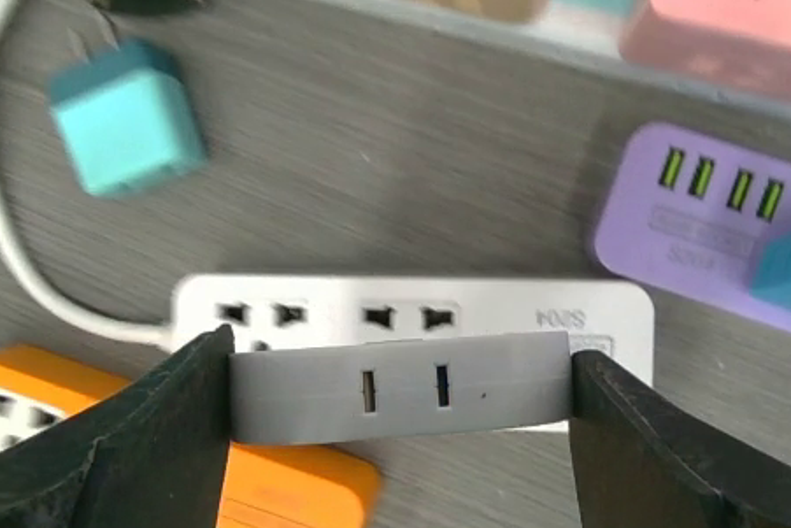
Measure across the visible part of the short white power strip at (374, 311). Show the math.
Physical size ≈ 15.7 cm
Opposite edges: (174, 296), (653, 333)
Apparent size = √((653 - 174)² + (333 - 296)²) = 480 px
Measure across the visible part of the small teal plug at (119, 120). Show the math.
Physical size ≈ 4.5 cm
Opposite edges: (64, 140), (186, 96)
Apparent size = √((186 - 64)² + (140 - 96)²) = 130 px
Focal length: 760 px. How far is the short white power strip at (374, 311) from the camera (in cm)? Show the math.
Depth = focal length · physical size / apparent size = 760 · 15.7 / 480 = 24.9 cm
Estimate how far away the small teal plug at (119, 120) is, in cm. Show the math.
Depth = focal length · physical size / apparent size = 760 · 4.5 / 130 = 26.3 cm
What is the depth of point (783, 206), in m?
0.229
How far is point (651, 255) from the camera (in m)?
0.235
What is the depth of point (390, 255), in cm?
27.7
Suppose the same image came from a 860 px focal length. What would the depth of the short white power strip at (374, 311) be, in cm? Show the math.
Depth = focal length · physical size / apparent size = 860 · 15.7 / 480 = 28.1 cm
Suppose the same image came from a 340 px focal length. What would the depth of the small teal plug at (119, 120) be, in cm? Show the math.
Depth = focal length · physical size / apparent size = 340 · 4.5 / 130 = 11.8 cm
